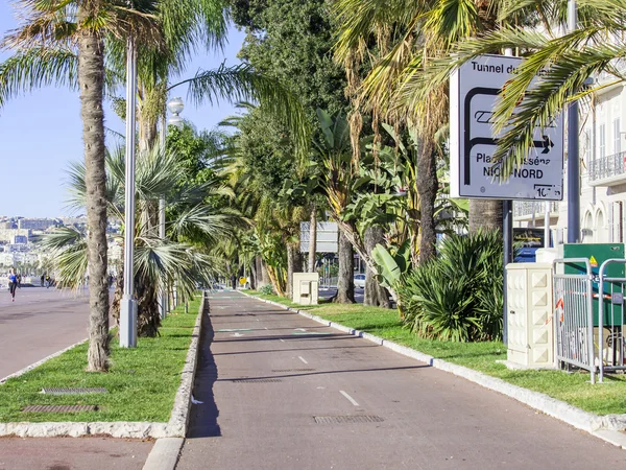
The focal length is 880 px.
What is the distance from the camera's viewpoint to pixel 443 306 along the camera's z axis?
2000 centimetres

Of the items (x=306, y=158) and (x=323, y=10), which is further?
(x=323, y=10)

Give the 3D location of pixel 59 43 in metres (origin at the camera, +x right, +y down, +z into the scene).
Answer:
(-4.21, -3.19, 14.73)

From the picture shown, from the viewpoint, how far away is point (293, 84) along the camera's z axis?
31062mm

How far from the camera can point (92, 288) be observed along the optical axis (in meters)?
13.9

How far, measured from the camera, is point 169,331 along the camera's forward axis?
23703 millimetres

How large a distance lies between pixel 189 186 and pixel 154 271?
3.82 m

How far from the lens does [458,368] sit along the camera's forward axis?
14.9m

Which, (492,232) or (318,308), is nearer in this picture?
(492,232)

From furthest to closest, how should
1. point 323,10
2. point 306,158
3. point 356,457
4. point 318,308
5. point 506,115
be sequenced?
1. point 318,308
2. point 323,10
3. point 306,158
4. point 506,115
5. point 356,457

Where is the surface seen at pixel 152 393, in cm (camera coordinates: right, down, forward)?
(-204, 201, 1127)

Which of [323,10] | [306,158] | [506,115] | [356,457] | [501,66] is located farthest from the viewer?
[323,10]

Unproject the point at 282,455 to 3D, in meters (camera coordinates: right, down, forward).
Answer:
(-0.29, 2.07, 8.29)

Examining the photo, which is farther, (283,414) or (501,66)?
(501,66)

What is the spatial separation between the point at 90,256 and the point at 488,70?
7.80 m

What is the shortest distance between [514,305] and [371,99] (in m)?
5.60

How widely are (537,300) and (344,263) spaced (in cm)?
2763

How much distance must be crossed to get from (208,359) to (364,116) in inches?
542

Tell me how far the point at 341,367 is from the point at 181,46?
363 inches

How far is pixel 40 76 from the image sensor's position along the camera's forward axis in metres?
17.6

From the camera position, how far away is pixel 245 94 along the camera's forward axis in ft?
63.1

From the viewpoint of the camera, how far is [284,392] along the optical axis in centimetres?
1283

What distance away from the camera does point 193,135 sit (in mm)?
42688
